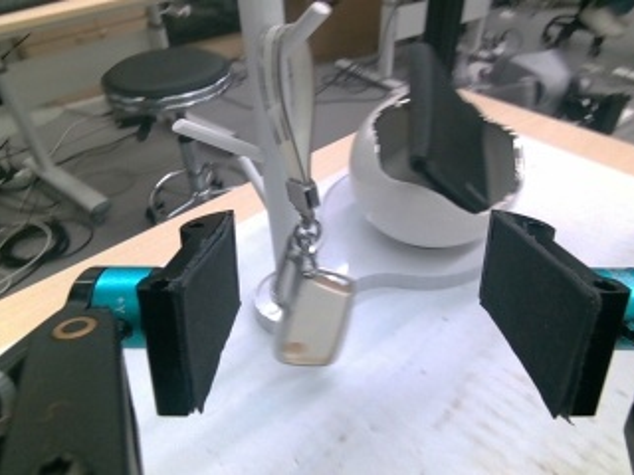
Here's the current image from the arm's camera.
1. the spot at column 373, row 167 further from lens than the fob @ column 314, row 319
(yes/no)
Yes.
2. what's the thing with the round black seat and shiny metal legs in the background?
it's a stool.
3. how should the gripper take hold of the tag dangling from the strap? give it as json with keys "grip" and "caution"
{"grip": "close gently on the flat sides of the tag", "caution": "let it stop swinging first and lift the strap clear of the peg before pulling away"}
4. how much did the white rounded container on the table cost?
i can't tell its price from a photo.
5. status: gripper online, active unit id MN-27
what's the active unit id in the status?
the active unit id is MN-27.
